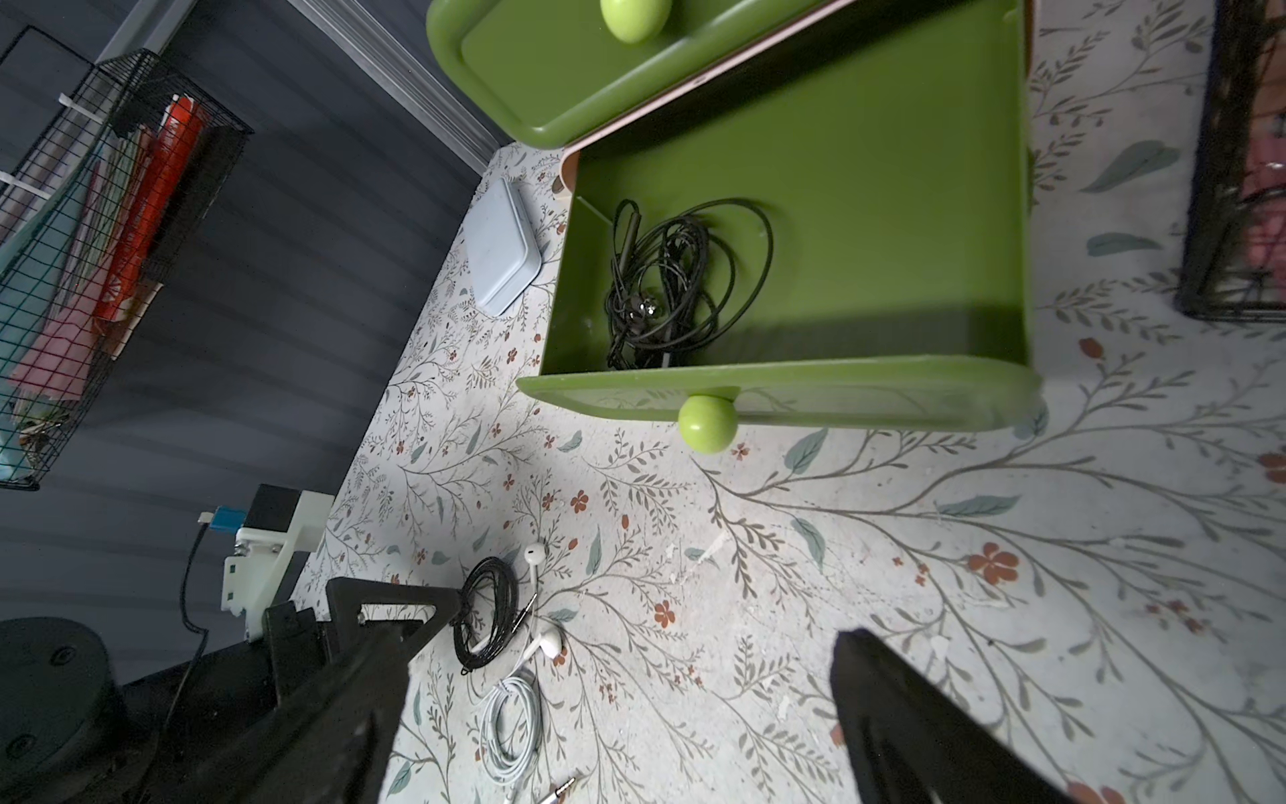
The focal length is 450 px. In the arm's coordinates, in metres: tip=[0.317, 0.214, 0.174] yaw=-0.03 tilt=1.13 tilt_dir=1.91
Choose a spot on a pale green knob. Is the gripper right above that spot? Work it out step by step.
Pale green knob: pixel (707, 414)
Where the gripper would land: (842, 672)
Error right in the picture ~ -0.002 m
Error up in the picture ~ 0.078 m
Picture right, in the arm's axes = (cos(yaw), sin(yaw)) = (cos(-0.03), sin(-0.03)) = (1.000, -0.030)
Picture up, in the arm's axes = (-sin(yaw), cos(yaw)) = (0.030, 1.000)
Move = error right * picture right + error up * picture up = -0.002 * (1.000, -0.030) + 0.078 * (0.030, 1.000) = (0.000, 0.078) m
Target = tip + move = (0.317, 0.214) + (0.000, 0.078) = (0.317, 0.292) m
Distance to move = sqrt(0.000**2 + 0.078**2) = 0.078 m
Lined up (within 0.02 m)? 0.078 >= 0.02, so no
